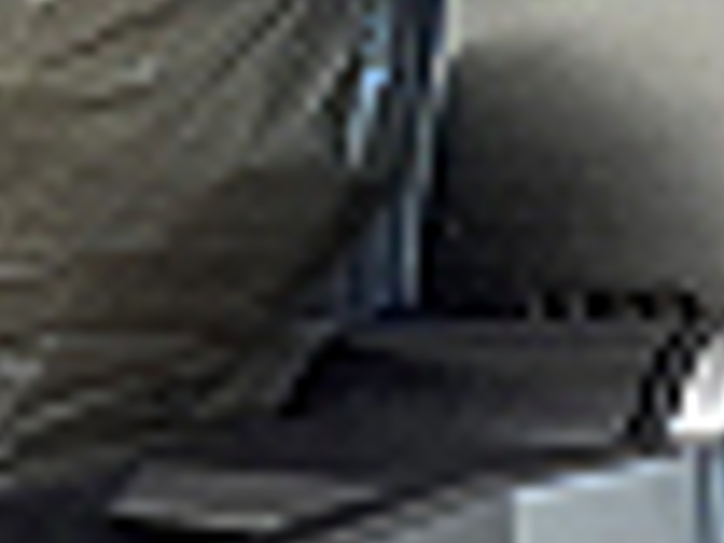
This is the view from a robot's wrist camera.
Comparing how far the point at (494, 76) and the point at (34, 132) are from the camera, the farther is the point at (494, 76).
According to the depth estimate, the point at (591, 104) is 16.8 in from the camera.
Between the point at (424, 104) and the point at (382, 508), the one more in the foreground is the point at (382, 508).
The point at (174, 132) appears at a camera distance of 12.4 in.
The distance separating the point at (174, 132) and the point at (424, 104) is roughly 7.1 in.
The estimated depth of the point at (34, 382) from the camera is 12.9 in.
